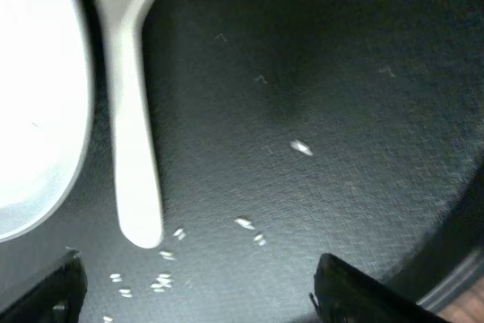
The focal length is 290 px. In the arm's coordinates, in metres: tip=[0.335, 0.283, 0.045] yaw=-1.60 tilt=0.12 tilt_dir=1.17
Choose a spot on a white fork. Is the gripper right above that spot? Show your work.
White fork: pixel (122, 13)
Going straight down, the gripper lands at: (212, 190)
Offset right in the image ≈ -0.036 m
Offset up in the image ≈ 0.079 m
Image right, in the arm's axes = (cos(yaw), sin(yaw)) = (cos(-1.60), sin(-1.60)) = (-0.029, -1.000)
Image up, in the arm's axes = (-sin(yaw), cos(yaw)) = (1.000, -0.029)
Move = offset right · image right + offset up · image up = -0.036 · (-0.029, -1.000) + 0.079 · (1.000, -0.029) = (0.080, 0.034) m
Goal = tip + move = (0.335, 0.283) + (0.080, 0.034) = (0.415, 0.317) m
Distance to move = √(0.080² + 0.034²) = 0.087 m
Lined up (within 0.02 m)? 0.087 ≥ 0.02, so no
